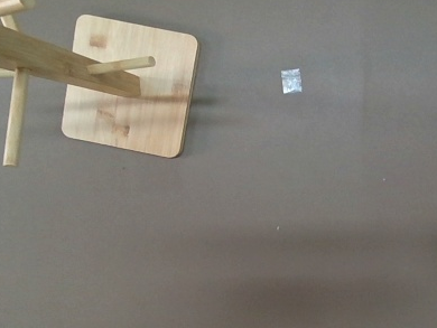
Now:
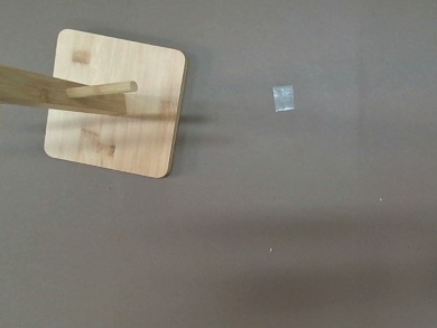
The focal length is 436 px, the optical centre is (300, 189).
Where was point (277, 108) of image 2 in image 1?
[285, 90]
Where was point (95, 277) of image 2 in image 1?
[109, 254]
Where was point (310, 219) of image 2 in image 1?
[316, 198]
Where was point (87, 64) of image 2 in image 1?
[104, 48]
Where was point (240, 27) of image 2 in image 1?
[250, 13]
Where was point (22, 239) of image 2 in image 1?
[39, 216]
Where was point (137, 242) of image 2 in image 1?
[149, 220]
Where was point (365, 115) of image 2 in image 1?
[370, 98]
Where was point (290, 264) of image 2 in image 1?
[297, 242]
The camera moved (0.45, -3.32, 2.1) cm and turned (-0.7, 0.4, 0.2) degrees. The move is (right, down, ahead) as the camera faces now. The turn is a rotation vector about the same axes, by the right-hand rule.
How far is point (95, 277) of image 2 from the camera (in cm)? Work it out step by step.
Match in image 1: (109, 254)
Lens distortion: small
With the camera's turn undone = (109, 254) rotated by (0.7, -0.4, -0.2) degrees = (106, 249)
Disparity in y = 249 - 277 = -28 px
Pixels from centre = 249 - 189 = 60 px
Depth = (focal length * move down - pixels from centre * move ahead) / disparity = (436 * (-3.32) - 60 * 2.1) / (-28) = (-1447.52 - 126) / (-28) = -1573.52 / (-28) = 56.2 cm
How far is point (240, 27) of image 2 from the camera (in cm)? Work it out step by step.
Match in image 1: (250, 13)
Lens distortion: small
With the camera's turn undone = (250, 13) rotated by (0.7, -0.4, -0.2) degrees = (246, 7)
Disparity in y = 7 - 27 = -20 px
Pixels from centre = 7 - 189 = -182 px
Depth = (focal length * move down - pixels from centre * move ahead) / disparity = (436 * (-3.32) - (-182) * 2.1) / (-20) = (-1447.52 - (-382.2)) / (-20) = -1065.32 / (-20) = 53.3 cm
